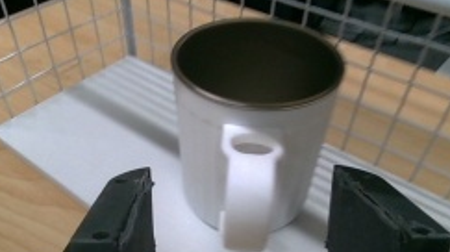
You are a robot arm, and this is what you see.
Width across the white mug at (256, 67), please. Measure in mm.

About 71 mm across.

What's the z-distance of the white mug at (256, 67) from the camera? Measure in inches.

10.0 in.

